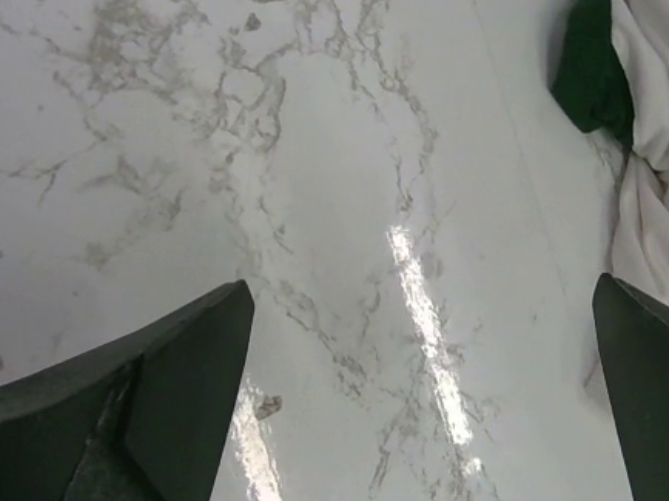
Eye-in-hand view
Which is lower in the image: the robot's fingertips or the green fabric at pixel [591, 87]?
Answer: The robot's fingertips.
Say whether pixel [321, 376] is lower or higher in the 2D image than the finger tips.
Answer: Lower.
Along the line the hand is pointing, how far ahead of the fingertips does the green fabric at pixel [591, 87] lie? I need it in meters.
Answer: 0.191 m.
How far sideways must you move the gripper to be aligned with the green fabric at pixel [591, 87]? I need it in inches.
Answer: Right by 3.7 in.
